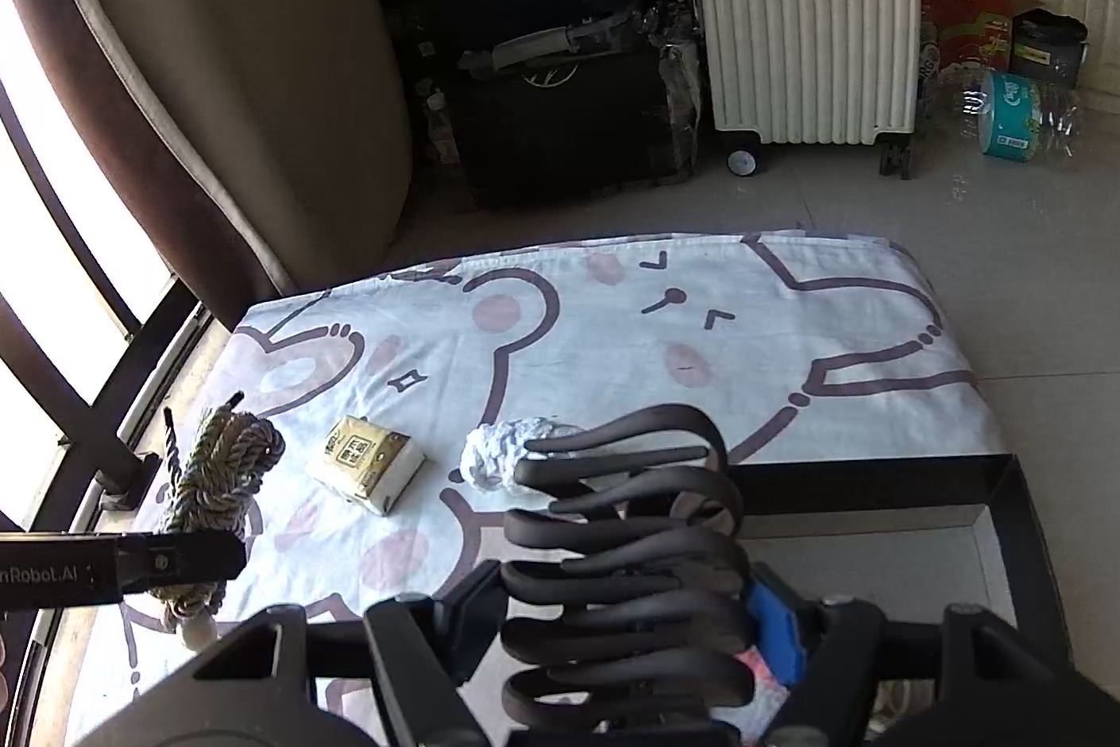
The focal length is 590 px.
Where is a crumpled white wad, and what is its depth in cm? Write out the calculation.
Position in the image: (498, 454)
Endpoints: (468, 483), (541, 416)
Size in pixels = sqrt((541 - 468)**2 + (483 - 416)**2) = 99 px
True size ~ 6.0 cm
Depth = focal length * true size / size in pixels = 590 * 6.0 / 99 = 35.8 cm
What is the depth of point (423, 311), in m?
0.501
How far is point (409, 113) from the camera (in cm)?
95.7
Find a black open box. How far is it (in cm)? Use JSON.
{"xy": [1006, 496], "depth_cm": 25.6}
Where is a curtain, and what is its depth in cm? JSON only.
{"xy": [218, 74], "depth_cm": 42.8}
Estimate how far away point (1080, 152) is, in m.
0.903
